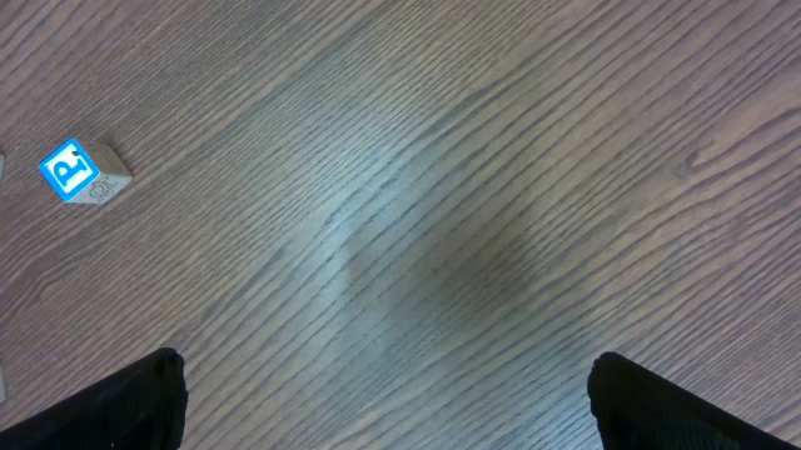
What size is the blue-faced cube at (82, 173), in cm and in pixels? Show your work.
True size ≈ 4.1 cm
Opposite edges: (58, 193), (112, 150)
Apparent size = √((112 − 58)² + (193 − 150)²) = 69 px
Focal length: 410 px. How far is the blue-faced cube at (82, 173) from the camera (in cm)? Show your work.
Distance = focal length × true size / apparent size = 410 × 4.1 / 69 = 24.4 cm
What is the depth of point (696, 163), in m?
0.257
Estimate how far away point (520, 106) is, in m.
0.262
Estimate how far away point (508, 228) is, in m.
0.264
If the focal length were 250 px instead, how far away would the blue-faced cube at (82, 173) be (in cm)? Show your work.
Distance = focal length × true size / apparent size = 250 × 4.1 / 69 = 14.9 cm
